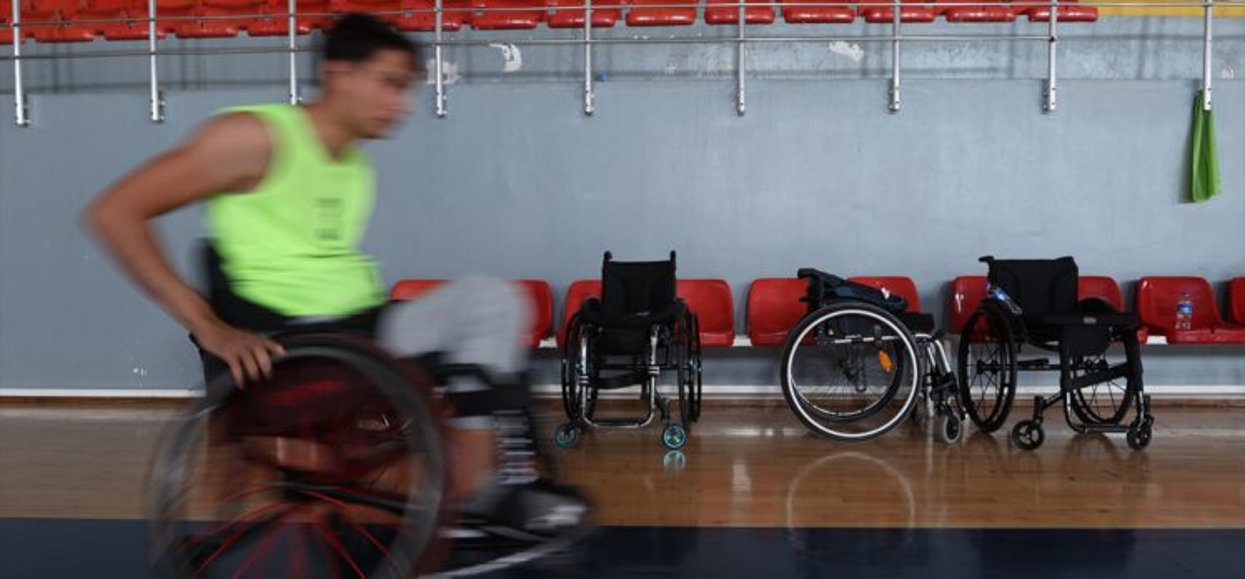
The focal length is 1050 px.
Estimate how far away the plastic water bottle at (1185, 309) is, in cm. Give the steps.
Edge pixels: (1186, 292), (1182, 330)
Real size: about 16.1 cm
Apparent size = sqrt((1186 - 1182)^2 + (330 - 292)^2) = 38 px
Distance = focal length * real size / apparent size = 1050 * 16.1 / 38 = 444.9 cm
